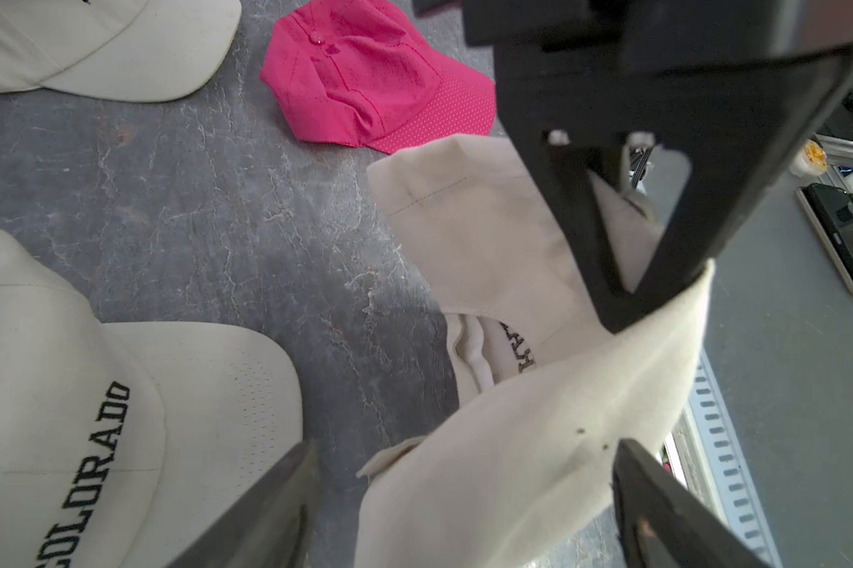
Q: Along the gripper's axis, how far is the lettered cream cap at (53, 384) ahead of the jaws?
a: 0.014 m b: 0.036 m c: 0.022 m d: 0.059 m
A: d
Q: To grab the lettered cream cap at (53, 384), do I steer left or right?
a: left b: right
A: a
